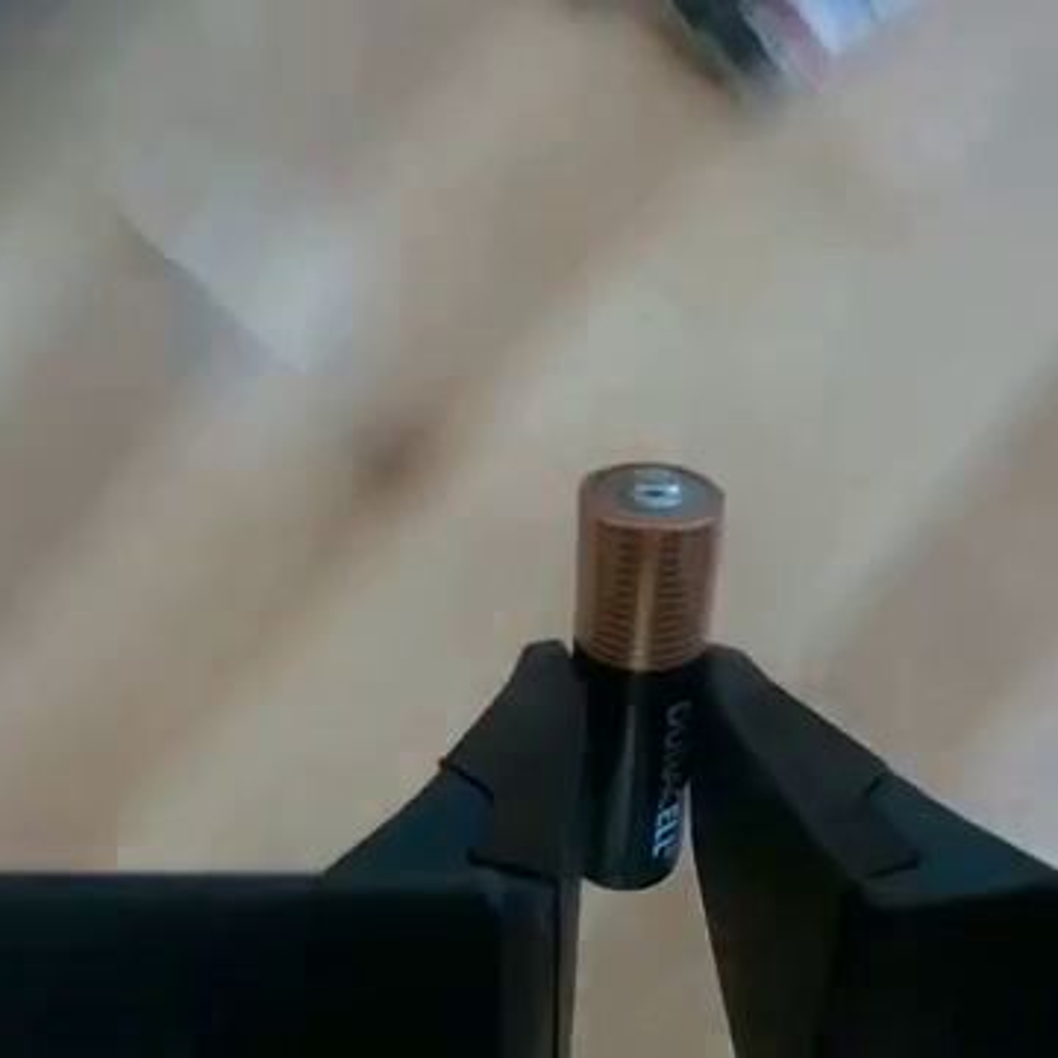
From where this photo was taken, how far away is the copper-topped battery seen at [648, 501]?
9.2 cm
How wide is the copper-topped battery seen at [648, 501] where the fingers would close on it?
1.3 cm
